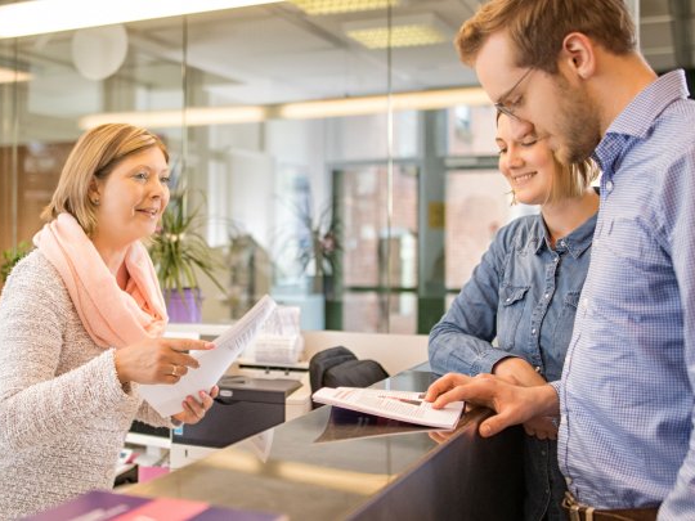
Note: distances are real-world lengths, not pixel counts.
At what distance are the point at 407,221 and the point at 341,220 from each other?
41cm

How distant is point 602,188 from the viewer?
4.23 ft

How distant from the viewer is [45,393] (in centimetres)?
147

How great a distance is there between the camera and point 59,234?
5.74 feet

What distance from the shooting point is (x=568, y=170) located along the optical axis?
180 centimetres

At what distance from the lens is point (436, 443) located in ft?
4.14

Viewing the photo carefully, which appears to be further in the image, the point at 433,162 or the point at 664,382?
the point at 433,162

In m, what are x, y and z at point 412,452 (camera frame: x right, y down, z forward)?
(0.09, 0.27, 1.20)

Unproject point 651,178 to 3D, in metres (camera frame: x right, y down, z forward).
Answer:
(0.39, -0.11, 1.13)

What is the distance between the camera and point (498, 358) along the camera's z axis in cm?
164

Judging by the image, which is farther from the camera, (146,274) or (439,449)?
(146,274)

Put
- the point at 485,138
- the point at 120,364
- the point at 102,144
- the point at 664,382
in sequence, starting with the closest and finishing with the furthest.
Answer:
the point at 664,382
the point at 120,364
the point at 102,144
the point at 485,138

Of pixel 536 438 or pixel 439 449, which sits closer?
pixel 439 449

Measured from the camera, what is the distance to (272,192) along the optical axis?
5.30m

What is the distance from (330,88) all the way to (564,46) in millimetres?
3985

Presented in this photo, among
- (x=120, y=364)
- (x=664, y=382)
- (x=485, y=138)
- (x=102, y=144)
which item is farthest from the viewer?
(x=485, y=138)

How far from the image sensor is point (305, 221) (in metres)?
5.25

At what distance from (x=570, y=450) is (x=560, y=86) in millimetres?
526

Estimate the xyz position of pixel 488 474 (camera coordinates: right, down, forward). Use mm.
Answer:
(253, 388, 1567)

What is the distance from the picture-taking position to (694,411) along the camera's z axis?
1048mm

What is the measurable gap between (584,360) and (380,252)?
3940mm

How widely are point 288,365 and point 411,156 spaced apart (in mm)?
2301

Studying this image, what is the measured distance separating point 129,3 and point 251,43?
113 inches
